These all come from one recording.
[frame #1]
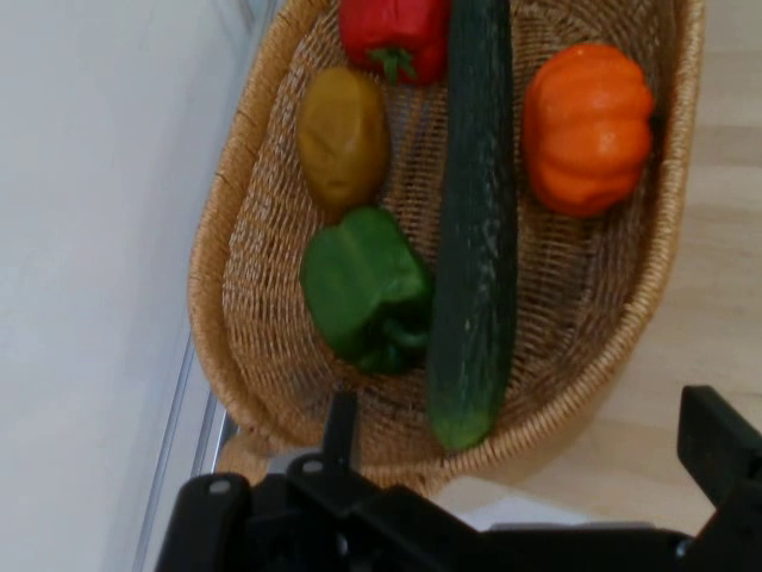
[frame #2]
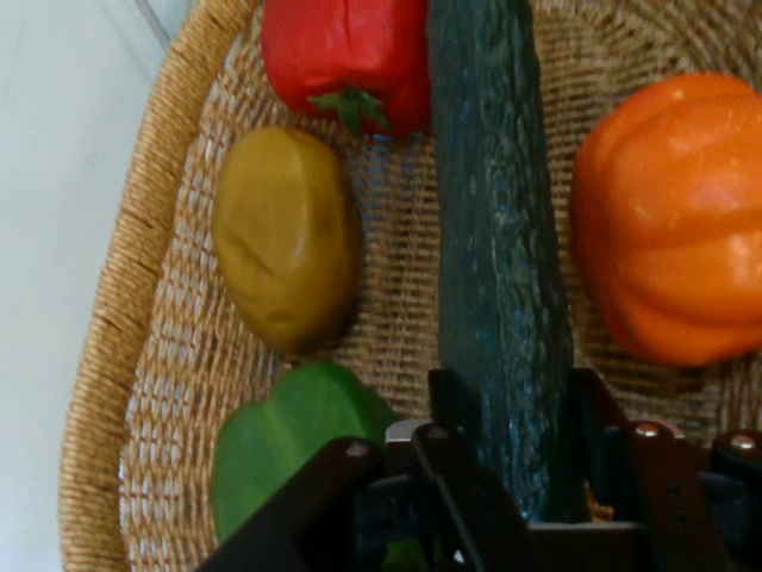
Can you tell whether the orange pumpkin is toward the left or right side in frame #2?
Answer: Right
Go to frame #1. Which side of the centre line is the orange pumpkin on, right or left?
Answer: Right
